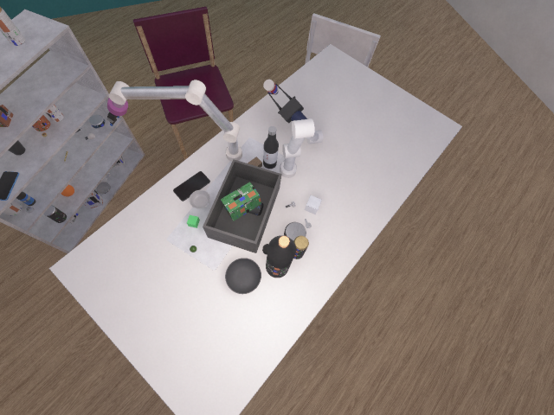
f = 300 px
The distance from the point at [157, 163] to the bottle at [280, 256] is one hundred seventy-one centimetres.
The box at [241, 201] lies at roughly one hundred ten centimetres from the camera.
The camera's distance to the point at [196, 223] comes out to one hundred fifteen centimetres.
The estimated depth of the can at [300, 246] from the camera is one hundred three centimetres.
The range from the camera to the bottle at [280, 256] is eighty-nine centimetres.
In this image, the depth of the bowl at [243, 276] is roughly one hundred eleven centimetres.
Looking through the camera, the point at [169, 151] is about two hundred thirty-one centimetres away.
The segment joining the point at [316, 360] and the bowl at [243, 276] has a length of one hundred centimetres.
